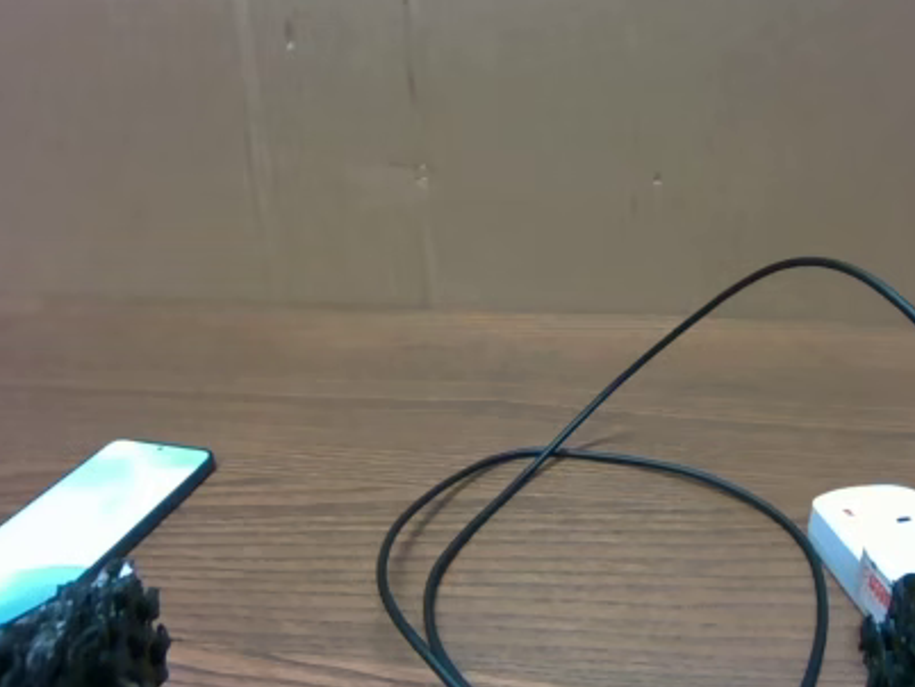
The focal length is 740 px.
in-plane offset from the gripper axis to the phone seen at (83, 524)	0.236 m to the left and 0.178 m down
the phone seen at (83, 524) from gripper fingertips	0.379 m
